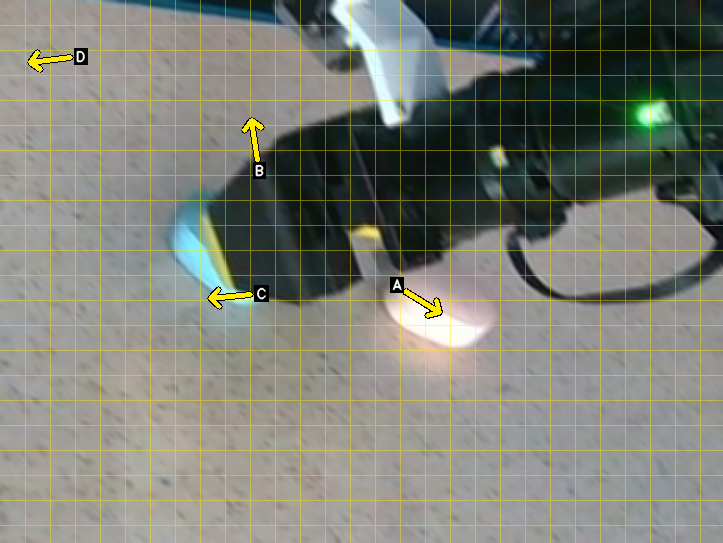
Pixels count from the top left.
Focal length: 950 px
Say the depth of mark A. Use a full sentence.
Measured from the camera, mark A is 0.490m away.
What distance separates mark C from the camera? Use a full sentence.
Mark C appears at a camera distance of 0.451m.
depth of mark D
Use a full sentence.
In this image, the depth of mark D is roughly 0.489m.
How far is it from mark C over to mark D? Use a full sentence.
The direct distance between mark C and mark D works out to 0.166m.
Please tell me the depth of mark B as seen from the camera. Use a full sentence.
Mark B sits 0.549m from the camera.
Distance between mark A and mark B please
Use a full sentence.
The actual distance between mark A and mark B is close to 0.162m.
